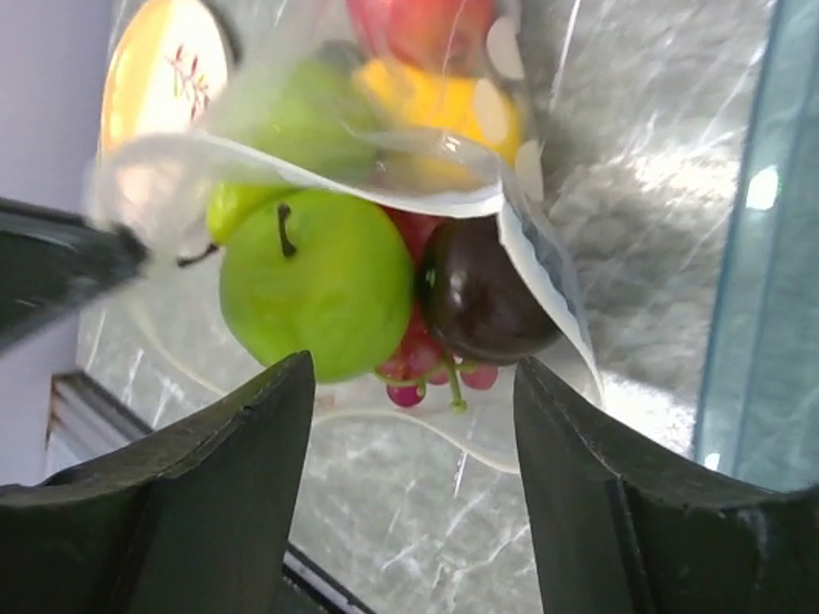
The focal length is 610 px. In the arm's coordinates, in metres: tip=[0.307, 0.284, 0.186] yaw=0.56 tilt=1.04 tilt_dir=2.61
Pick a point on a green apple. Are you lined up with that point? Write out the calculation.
Green apple: at (318, 264)
Where the gripper would land, going straight down: (654, 334)
Offset right in the picture ≈ -0.076 m
Offset up in the picture ≈ 0.029 m
Picture right, in the arm's axes = (cos(yaw), sin(yaw)) = (cos(0.56), sin(0.56)) = (0.847, 0.531)
Picture up, in the arm's axes = (-sin(yaw), cos(yaw)) = (-0.531, 0.847)
Move = offset right × picture right + offset up × picture up = -0.076 × (0.847, 0.531) + 0.029 × (-0.531, 0.847) = (-0.080, -0.016) m
New position = tip + move = (0.307, 0.284) + (-0.080, -0.016) = (0.227, 0.268) m
Length of the move = √((-0.080)² + (-0.016)²) = 0.082 m
Lined up (within 0.02 m)? 0.082 ≥ 0.02, so no
